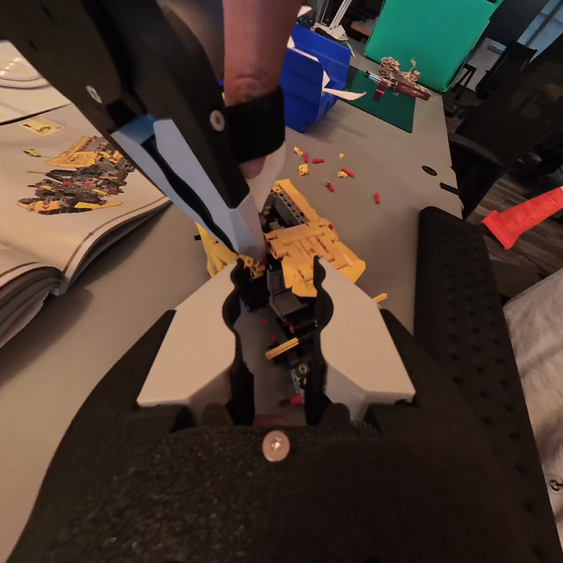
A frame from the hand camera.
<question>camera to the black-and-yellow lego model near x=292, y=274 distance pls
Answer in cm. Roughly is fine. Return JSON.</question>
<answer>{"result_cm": 16}</answer>
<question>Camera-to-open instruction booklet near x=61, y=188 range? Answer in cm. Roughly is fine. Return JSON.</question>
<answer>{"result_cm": 21}</answer>
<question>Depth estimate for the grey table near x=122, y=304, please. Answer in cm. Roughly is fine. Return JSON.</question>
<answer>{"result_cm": 18}</answer>
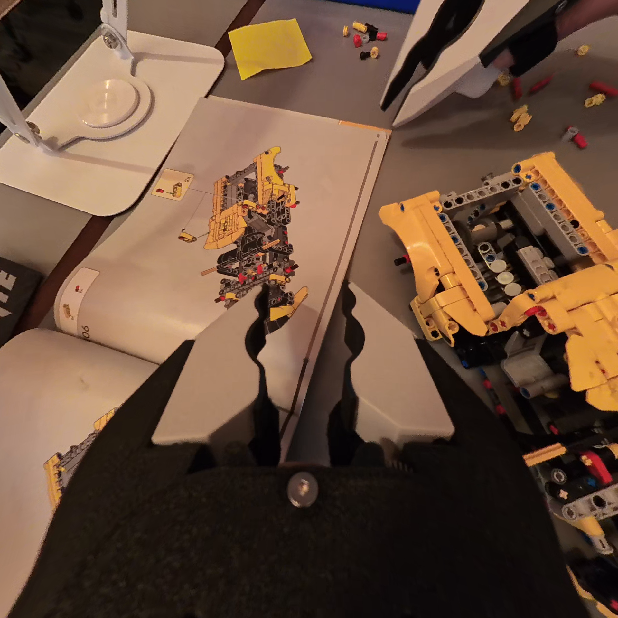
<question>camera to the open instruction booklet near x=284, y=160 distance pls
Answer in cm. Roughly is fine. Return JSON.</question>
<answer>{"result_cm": 24}</answer>
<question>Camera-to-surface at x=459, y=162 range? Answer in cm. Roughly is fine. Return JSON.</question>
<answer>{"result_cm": 23}</answer>
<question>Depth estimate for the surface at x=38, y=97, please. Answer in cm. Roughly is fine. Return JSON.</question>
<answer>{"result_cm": 28}</answer>
